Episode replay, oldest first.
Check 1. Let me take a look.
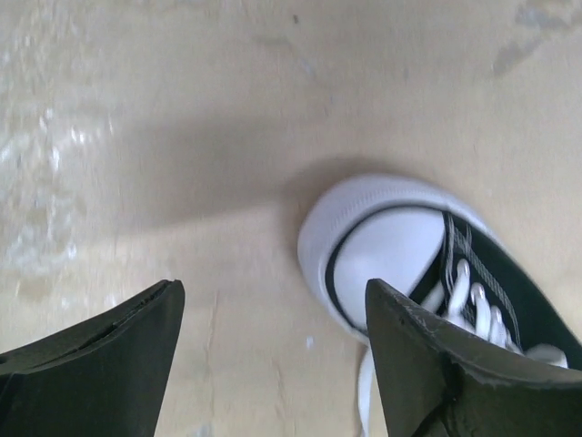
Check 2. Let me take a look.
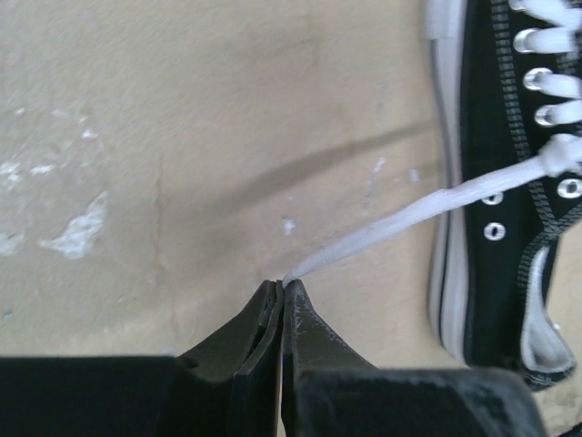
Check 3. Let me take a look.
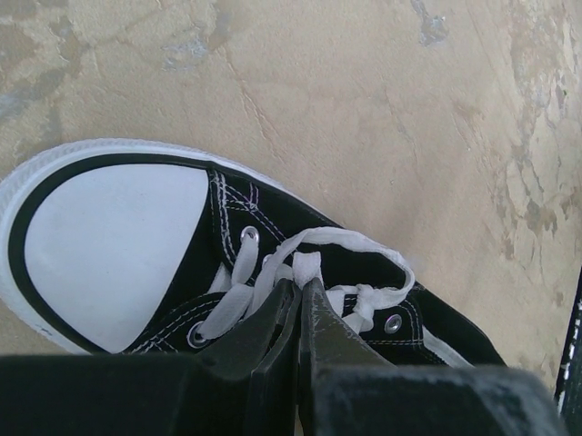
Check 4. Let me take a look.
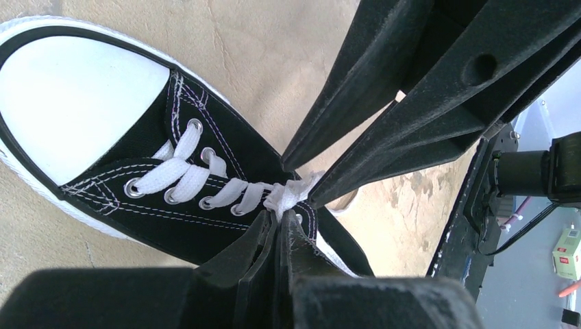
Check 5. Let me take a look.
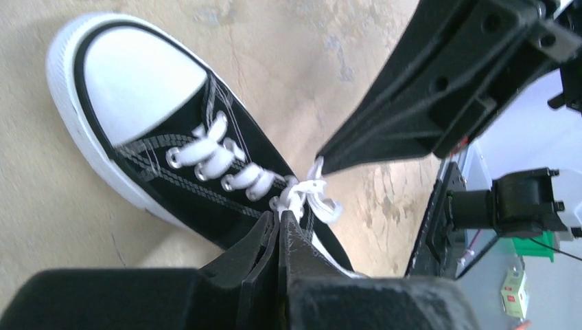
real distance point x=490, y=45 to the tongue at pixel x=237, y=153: 13.6 cm
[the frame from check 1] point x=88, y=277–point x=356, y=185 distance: 13.9 cm
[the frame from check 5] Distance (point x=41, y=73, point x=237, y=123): 10.0 cm
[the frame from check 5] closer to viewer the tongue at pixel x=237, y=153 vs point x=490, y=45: point x=490, y=45
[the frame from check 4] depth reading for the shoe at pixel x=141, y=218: 13.2 cm
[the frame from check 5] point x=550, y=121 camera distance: 59.3 cm
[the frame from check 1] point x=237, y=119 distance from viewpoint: 18.3 cm
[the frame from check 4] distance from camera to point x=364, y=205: 27.1 cm
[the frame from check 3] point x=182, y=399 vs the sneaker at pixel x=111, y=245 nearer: point x=182, y=399
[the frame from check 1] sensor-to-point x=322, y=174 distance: 20.1 cm
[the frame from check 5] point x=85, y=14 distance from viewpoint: 16.0 cm
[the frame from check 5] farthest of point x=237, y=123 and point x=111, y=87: point x=237, y=123
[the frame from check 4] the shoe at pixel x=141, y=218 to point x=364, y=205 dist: 19.3 cm
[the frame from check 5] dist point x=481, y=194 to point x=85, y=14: 50.7 cm
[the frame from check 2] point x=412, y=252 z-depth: 21.0 cm
